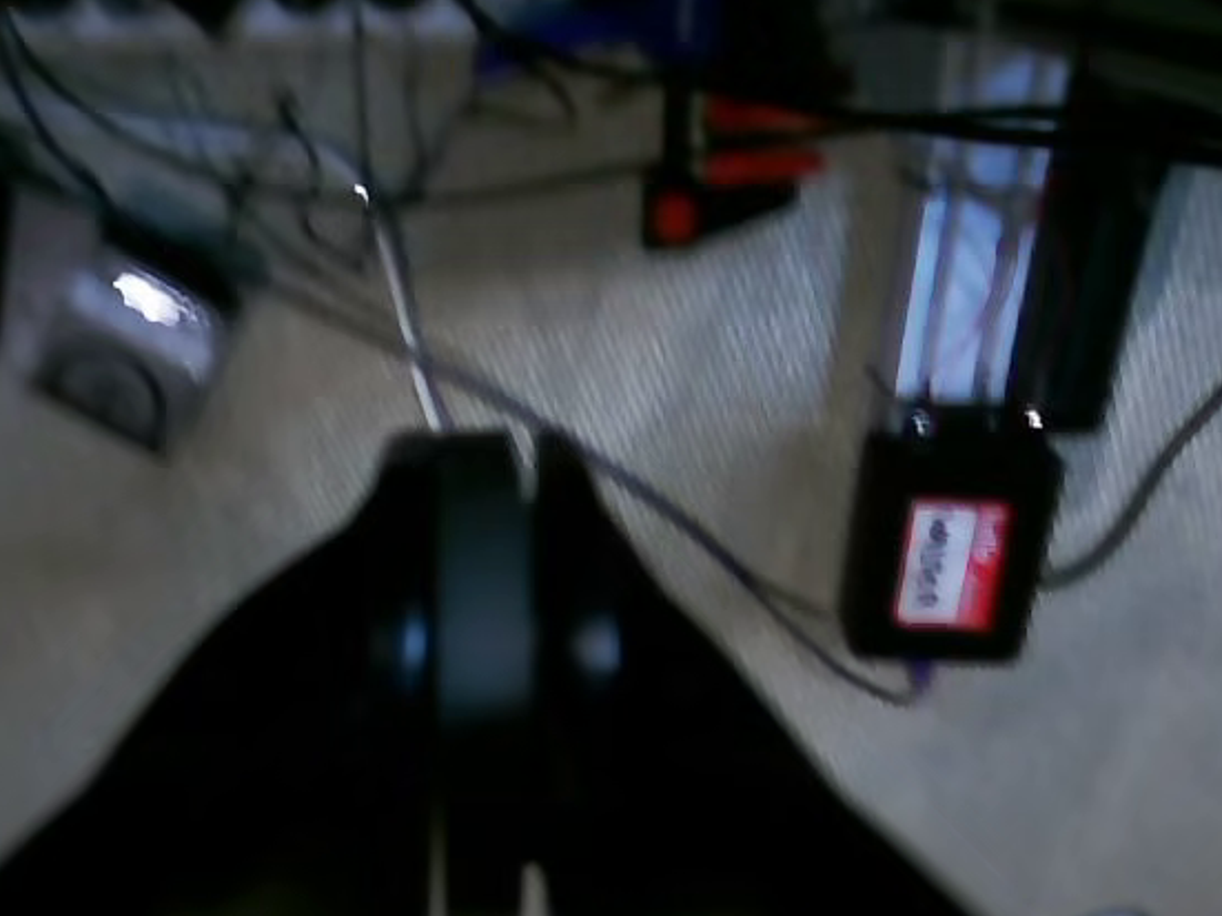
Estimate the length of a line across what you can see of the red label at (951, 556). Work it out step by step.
Real size ≈ 6.9 cm
Edge pixels: (940, 629), (961, 500)
Size in pixels = √((961 - 940)² + (629 - 500)²) = 131 px
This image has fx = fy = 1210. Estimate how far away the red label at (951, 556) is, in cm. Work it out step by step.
Depth = focal length × real size / size in pixels = 1210 × 6.9 / 131 = 63.7 cm
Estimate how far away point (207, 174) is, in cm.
67.1
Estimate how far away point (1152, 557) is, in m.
0.73
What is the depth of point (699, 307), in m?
0.69
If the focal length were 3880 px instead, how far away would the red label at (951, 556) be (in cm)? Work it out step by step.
Depth = focal length × real size / size in pixels = 3880 × 6.9 / 131 = 204.4 cm
